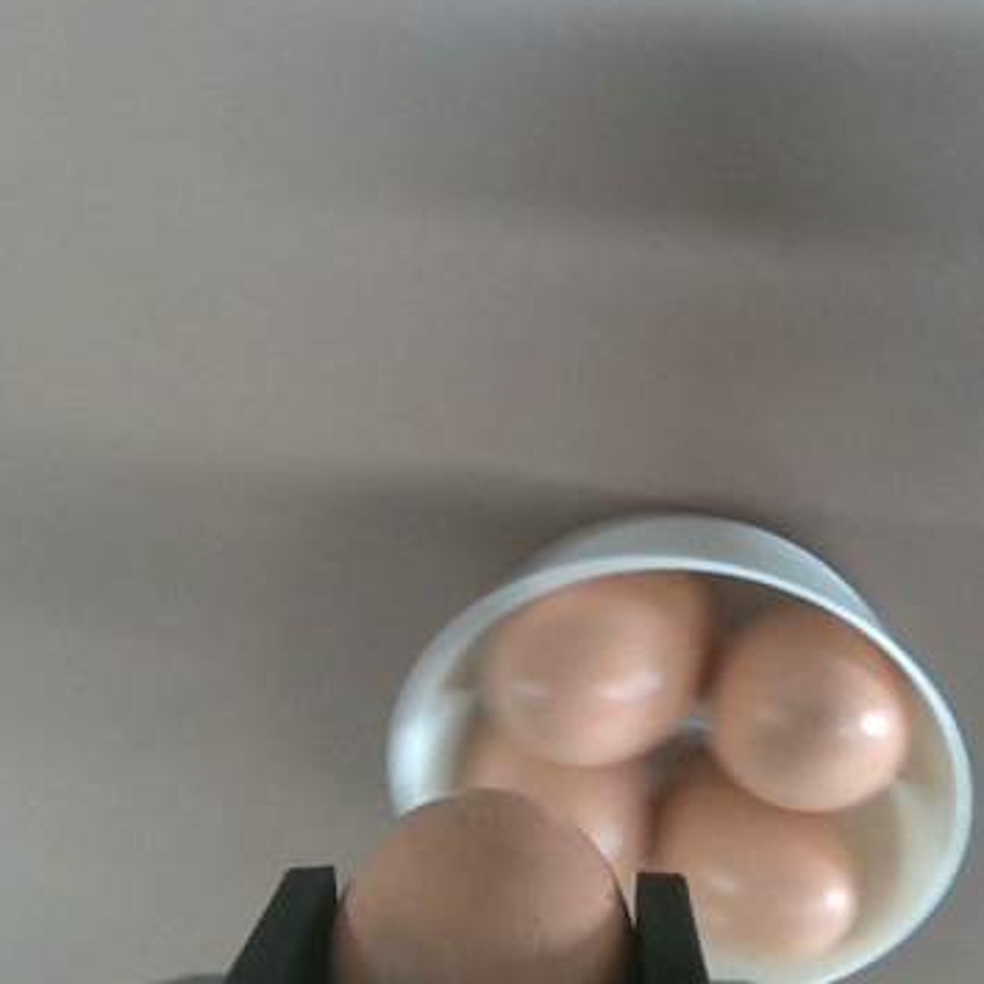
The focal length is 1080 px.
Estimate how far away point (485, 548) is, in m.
0.259
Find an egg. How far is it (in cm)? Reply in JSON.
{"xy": [590, 671], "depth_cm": 21.2}
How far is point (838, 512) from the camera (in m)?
0.241
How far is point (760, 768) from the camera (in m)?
0.220
